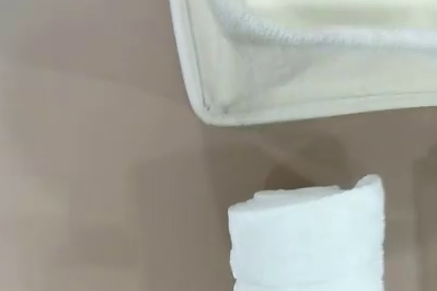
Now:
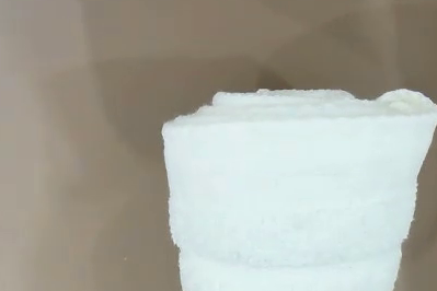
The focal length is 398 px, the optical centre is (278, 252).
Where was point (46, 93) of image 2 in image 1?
[179, 224]
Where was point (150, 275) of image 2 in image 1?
out of view
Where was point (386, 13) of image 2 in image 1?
[408, 174]
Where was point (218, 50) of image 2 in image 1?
hidden
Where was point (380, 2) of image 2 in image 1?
[405, 167]
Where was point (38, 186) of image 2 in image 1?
out of view
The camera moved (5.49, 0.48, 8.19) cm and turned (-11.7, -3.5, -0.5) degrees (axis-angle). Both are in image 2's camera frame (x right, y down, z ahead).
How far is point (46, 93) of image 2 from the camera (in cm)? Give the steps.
Same point in image 1: (179, 224)
Lens distortion: too large to triangulate
Depth by eye ≈ 14.0 cm
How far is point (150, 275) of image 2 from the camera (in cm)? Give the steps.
Same point in image 1: out of view, so can't triangulate
Depth by eye ≈ 17.7 cm
